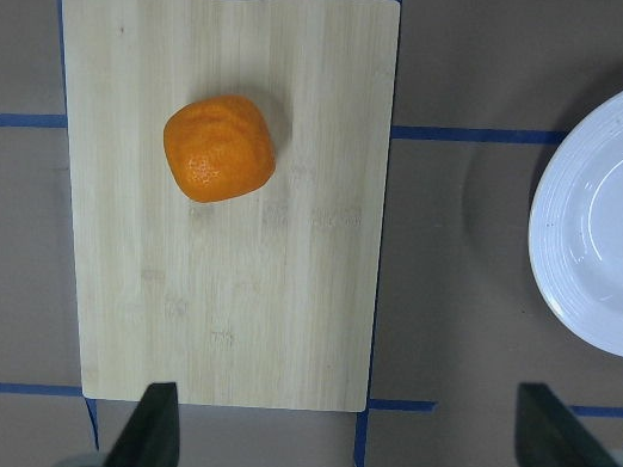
Vertically, in the gripper's view, how far is the orange at (220, 147) from the jaws' center line, in centimetres? up by 6.9 cm
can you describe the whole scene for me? a pale wooden board lies on a grey surface with blue lines running across it, and there's an orange on the board. part of a white plate shows off to the right. dark gripper fingers poke in at the bottom.
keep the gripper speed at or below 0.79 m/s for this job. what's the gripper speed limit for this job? 0.79 m/s
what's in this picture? an orange sits on a light wooden board next to a white plate, on a grey surface marked with blue lines.
left or right to line up w/ the orange at (220, 147)? left
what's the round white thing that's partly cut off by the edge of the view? a white plate
Tell me how much farther the gripper must advance to line up with the orange at (220, 147). Report lengths in centimetres. 20.0 cm
